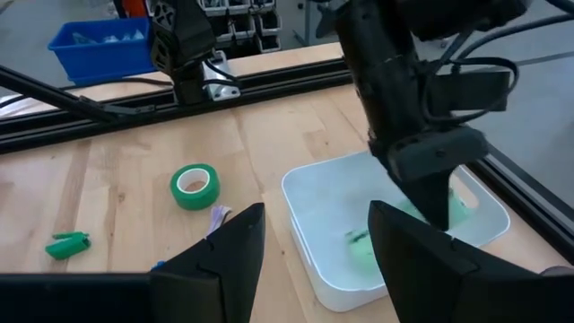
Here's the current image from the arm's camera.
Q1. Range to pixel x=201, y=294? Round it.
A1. 5 cm

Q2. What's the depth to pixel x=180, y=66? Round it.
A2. 45 cm

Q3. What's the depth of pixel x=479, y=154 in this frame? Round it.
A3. 18 cm

